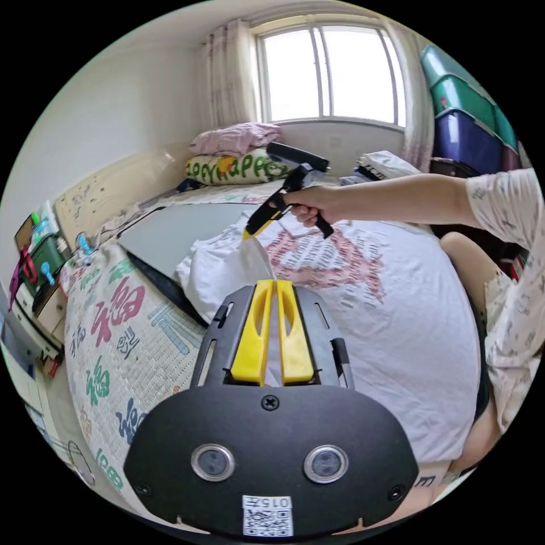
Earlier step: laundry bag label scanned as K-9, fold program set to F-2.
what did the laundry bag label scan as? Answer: The laundry bag label scanned as K-9.
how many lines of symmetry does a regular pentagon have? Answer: A regular pentagon has five lines of symmetry.
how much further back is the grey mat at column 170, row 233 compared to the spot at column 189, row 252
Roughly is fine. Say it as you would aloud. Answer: One hundred eighty-nine millimetres.
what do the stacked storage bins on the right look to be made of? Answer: Plastic
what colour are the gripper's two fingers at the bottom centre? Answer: The gripper fingers are yellow.
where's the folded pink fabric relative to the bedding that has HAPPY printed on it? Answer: On top of it
